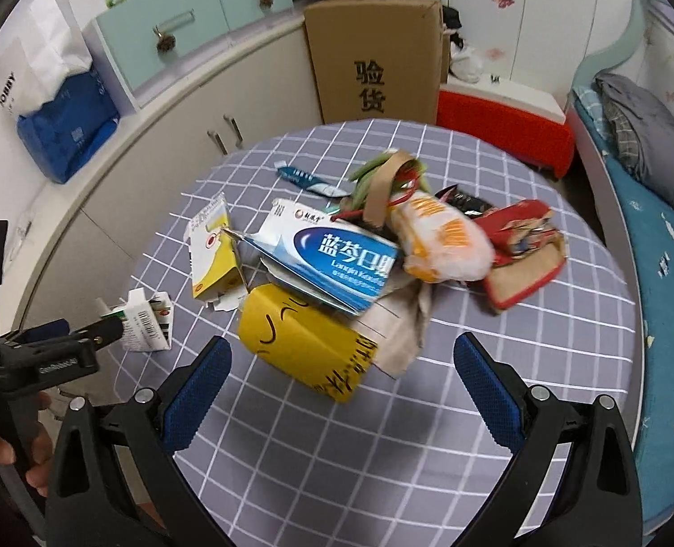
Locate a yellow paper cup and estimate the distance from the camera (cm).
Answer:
(306, 345), 16.4 cm

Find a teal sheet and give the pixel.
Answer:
(655, 260)

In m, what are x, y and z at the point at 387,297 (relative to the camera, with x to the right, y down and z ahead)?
(0.039, 0.018, 0.210)

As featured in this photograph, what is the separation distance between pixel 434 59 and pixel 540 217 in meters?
0.796

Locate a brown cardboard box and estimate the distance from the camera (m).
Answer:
[378, 59], 0.708 m

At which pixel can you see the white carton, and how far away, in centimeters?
[147,321], 21.5 centimeters

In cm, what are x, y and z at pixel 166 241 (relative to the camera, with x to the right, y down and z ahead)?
(-21.6, -3.8, 30.1)

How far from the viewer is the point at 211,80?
1.609 feet

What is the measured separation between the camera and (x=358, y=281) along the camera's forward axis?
0.653 ft

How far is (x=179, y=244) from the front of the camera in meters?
0.295

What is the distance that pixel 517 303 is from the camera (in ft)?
0.676

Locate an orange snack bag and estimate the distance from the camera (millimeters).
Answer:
[445,243], 149 millimeters

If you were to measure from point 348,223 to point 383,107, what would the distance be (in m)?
0.903

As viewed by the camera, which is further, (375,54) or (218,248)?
(375,54)

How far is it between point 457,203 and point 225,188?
0.279 meters

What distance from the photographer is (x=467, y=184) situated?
0.906ft

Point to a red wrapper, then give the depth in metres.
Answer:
[521, 252], 0.171 metres

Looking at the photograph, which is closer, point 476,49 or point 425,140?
point 425,140

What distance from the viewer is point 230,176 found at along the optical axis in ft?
1.109

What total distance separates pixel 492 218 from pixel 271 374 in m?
0.233

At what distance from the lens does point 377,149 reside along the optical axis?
1.056 ft

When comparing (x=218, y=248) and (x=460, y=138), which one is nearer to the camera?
(x=218, y=248)

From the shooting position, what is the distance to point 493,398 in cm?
7.4
